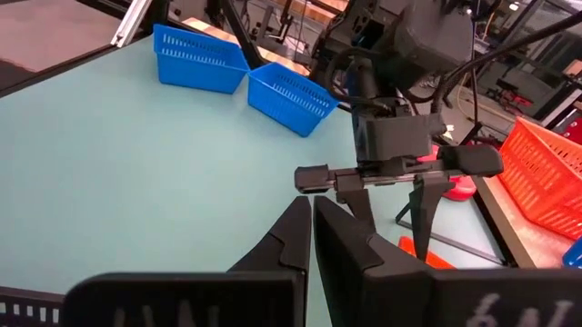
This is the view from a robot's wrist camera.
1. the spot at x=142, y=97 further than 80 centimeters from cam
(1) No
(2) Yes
1
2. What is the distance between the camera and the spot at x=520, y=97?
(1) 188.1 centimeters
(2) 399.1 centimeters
2
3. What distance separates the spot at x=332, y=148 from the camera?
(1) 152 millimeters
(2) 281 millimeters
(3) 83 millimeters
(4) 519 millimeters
4
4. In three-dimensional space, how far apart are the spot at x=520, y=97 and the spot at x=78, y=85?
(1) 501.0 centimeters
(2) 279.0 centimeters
1
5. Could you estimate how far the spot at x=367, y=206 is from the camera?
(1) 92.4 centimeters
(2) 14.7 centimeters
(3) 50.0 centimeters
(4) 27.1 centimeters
4
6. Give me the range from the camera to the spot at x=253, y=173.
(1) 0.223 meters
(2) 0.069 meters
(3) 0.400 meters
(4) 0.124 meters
3
